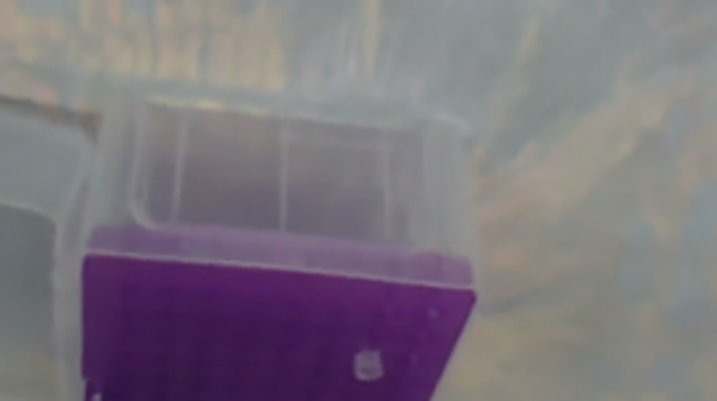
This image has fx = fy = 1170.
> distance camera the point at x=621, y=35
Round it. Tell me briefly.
That's 25 cm.
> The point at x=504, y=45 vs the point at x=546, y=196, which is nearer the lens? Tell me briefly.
The point at x=504, y=45 is the nearer one.
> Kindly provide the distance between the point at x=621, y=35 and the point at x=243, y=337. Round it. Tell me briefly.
Estimated: 10 cm.
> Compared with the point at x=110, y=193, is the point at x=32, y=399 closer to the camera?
No
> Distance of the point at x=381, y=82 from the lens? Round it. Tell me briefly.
Close to 25 cm.
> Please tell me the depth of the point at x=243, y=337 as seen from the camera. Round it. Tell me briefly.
Somewhere near 25 cm.
